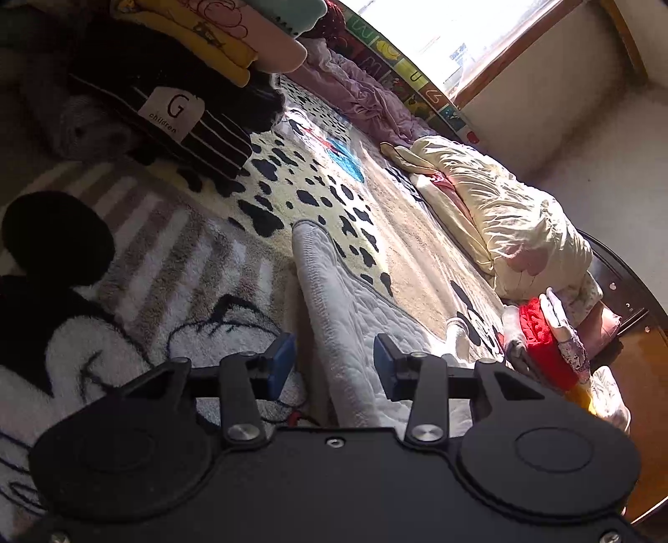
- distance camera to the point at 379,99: 44.8 in.
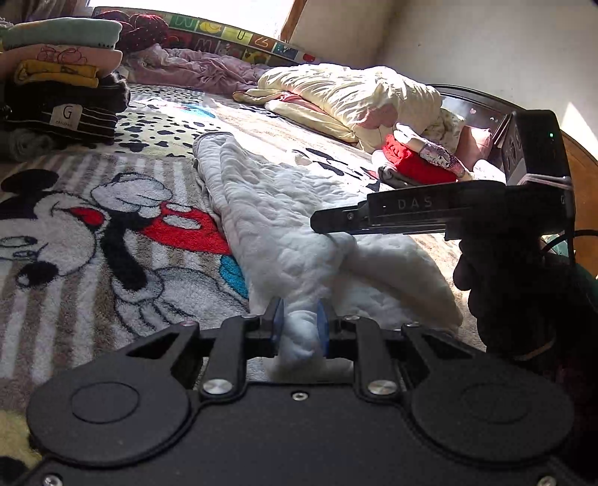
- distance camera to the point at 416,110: 38.4 in.
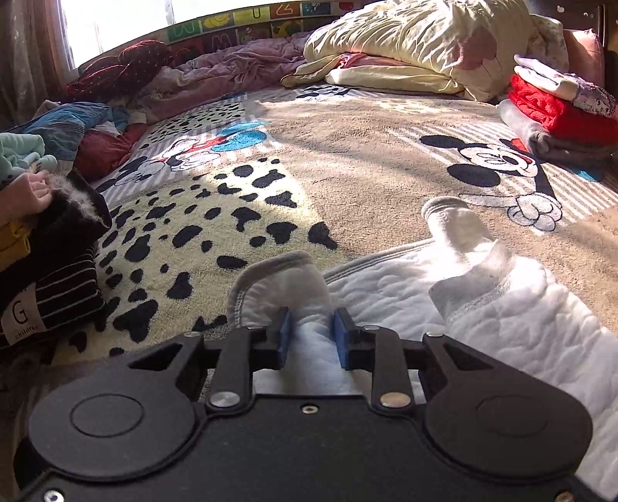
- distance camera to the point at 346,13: 45.8 in.
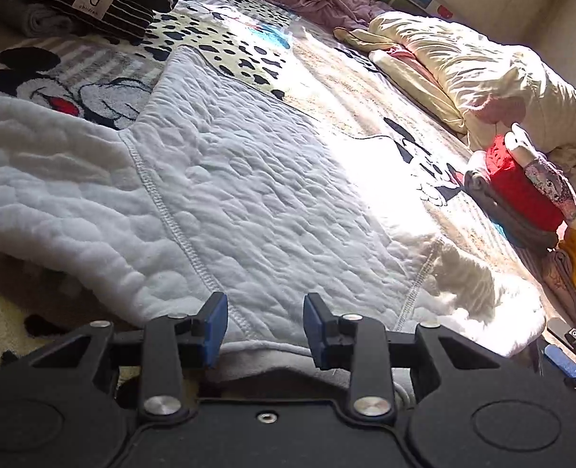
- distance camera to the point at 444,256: 11.3 in.
